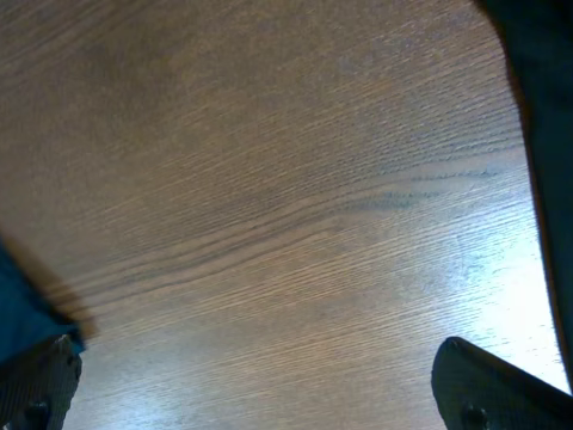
Question: How much distance separates the camera from point (322, 115) (m)?
Answer: Close to 0.236 metres.

Question: How much distance separates the camera from point (275, 104) (m)?
Answer: Close to 0.237 metres.

Question: How much distance separates the camera from point (384, 192) (m)?
Answer: Close to 0.245 metres.

Question: How much distance separates the camera from point (170, 352) (m)?
Answer: Close to 0.291 metres.

